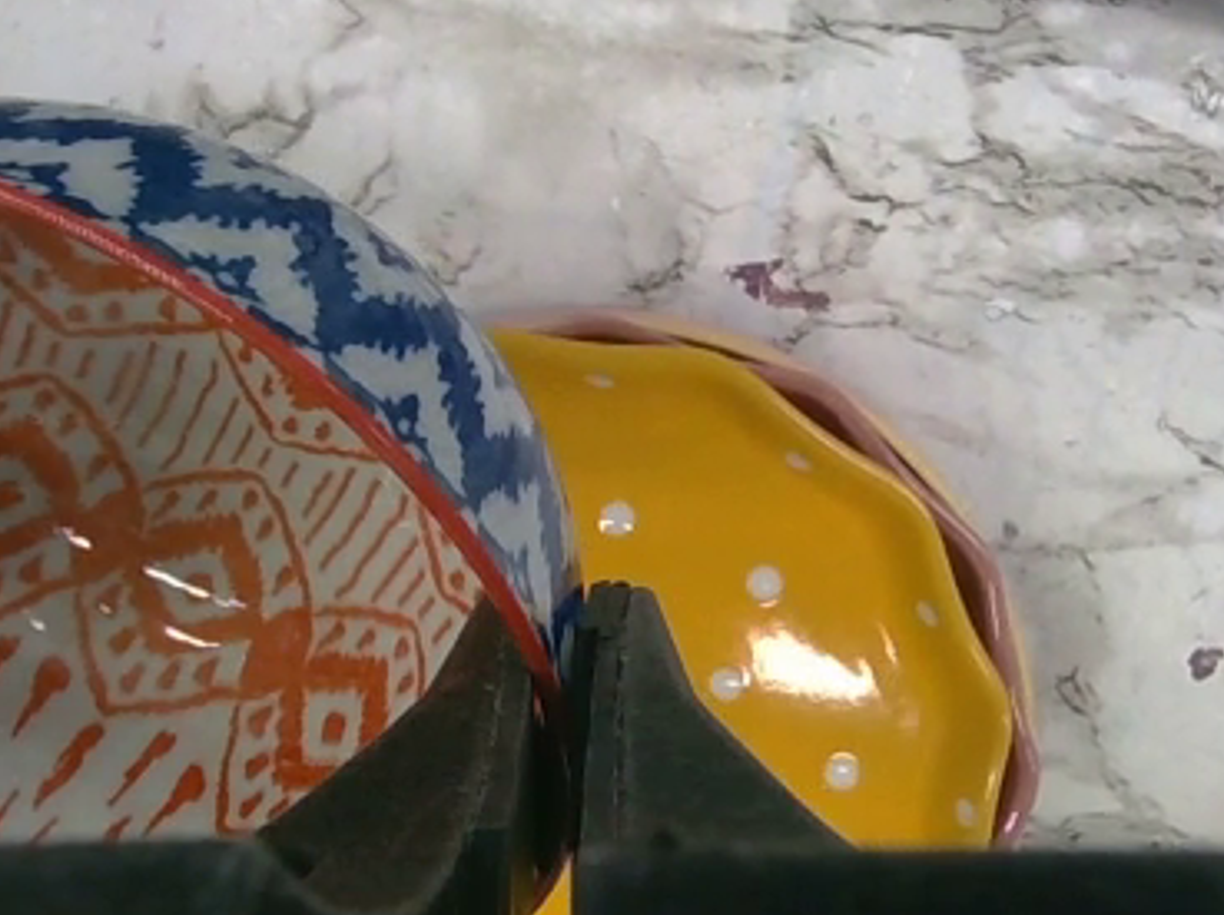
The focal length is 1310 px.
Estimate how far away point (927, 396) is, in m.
0.33
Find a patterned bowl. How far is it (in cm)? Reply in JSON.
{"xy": [247, 472], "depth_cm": 17.8}
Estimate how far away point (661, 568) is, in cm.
29.5
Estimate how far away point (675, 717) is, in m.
0.10
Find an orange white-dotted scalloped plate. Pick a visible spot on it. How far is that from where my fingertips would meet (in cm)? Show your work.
Where the fingertips would meet: at (586, 621), depth ≈ 14.9 cm
Orange white-dotted scalloped plate: at (794, 558), depth ≈ 29.1 cm
Forward = object depth − fingertip depth = 29.1 − 14.9 = 14.2 cm
Right of the fingertips ≈ 4.1 cm
Down from the fingertips ≈ 0.5 cm
Straight-line distance = √(forward² + right² + down²) = √(14.2² + 4.1² + 0.5²) = 14.8 cm
